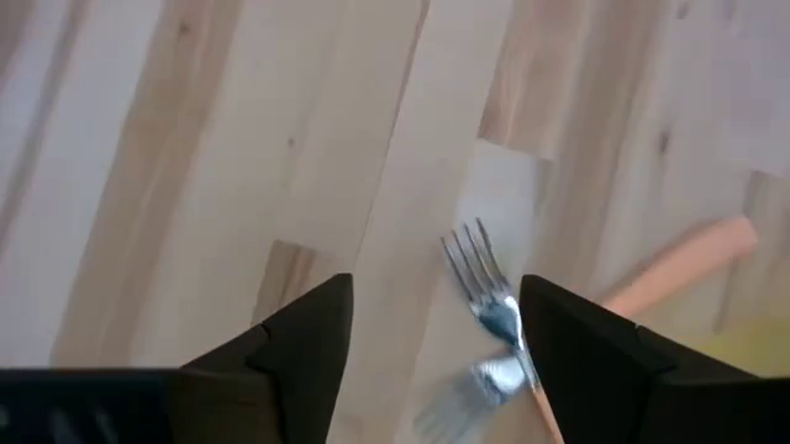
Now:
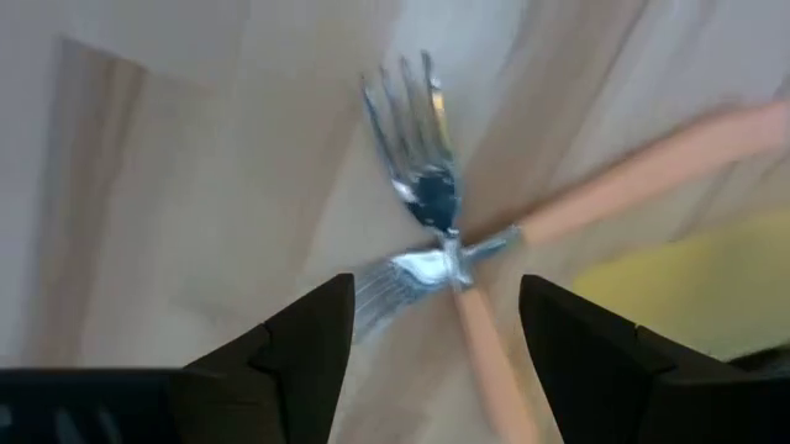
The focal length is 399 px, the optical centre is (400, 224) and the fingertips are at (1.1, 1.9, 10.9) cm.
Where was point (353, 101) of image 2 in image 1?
[437, 255]
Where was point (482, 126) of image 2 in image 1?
[524, 259]
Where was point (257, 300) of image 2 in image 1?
[376, 412]
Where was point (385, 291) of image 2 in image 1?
[470, 394]
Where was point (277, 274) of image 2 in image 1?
[390, 388]
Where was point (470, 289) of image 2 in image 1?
[538, 385]
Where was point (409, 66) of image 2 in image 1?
[470, 228]
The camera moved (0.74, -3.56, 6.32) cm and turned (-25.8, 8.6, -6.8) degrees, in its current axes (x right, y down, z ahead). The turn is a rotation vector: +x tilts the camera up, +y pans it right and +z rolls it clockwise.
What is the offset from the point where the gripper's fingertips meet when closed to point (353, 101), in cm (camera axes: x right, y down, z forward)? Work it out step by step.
Same point in image 1: (437, 255)
Lens distortion: small
With the camera's turn undone = (437, 255) rotated by (25.8, -8.6, 6.8) degrees = (384, 69)
Parallax in y = 69 - 101 = -32 px
Pixels from centre = 69 - 224 = -155 px
Depth = (focal length × move down - pixels from centre × move ahead) / parallax = (399 × (-3.56) - (-155) × 6.32) / (-32) = (-1420.44 - (-979.6)) / (-32) = -440.84 / (-32) = 13.8 cm
Right of the camera = (x - centre x) × depth / focal length = (353 - 400) × 13.8 / 399 = -1.6 cm
Down from the camera = (y - centre y) × depth / focal length = (101 - 224) × 13.8 / 399 = -4.3 cm
From the fingertips = (right, down, depth) - fingertips = (-1.6, -4.3, 13.8) - (1.1, 1.9, 10.9) = (-2.7, -6.2, 2.9) cm
Would the fingertips close on that exact spot? no
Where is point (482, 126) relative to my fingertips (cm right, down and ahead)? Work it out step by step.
Same point in image 1: (524, 259)
Lens distortion: small
With the camera's turn undone = (524, 259) rotated by (25.8, -8.6, 6.8) degrees = (471, 86)
Parallax in y = 86 - 126 = -40 px
Pixels from centre = 86 - 224 = -138 px
Depth = (focal length × move down - pixels from centre × move ahead) / parallax = (399 × (-3.56) - (-138) × 6.32) / (-40) = (-1420.44 - (-872.16)) / (-40) = -548.28 / (-40) = 13.7 cm
Right of the camera = (x - centre x) × depth / focal length = (482 - 400) × 13.7 / 399 = 2.8 cm
Down from the camera = (y - centre y) × depth / focal length = (126 - 224) × 13.7 / 399 = -3.4 cm
From the fingertips = (right, down, depth) - fingertips = (2.8, -3.4, 13.7) - (1.1, 1.9, 10.9) = (1.7, -5.3, 2.8) cm
Would the fingertips close on that exact spot? no
